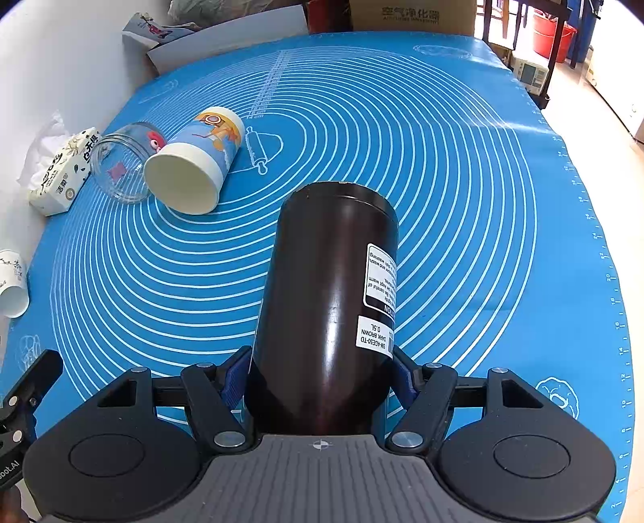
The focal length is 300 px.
### Who's farther from the camera here, the dark brown cup at [328, 306] or the blue mat at [463, 181]?
The blue mat lies farther out.

### The paper cup at [197, 161] is less than 0.5m from camera, true?
Yes.

### Depth to the surface at [473, 417], please.
Maybe 0.138m.

### At what distance from the camera does the surface at [376, 317] appear?
About 0.111m.

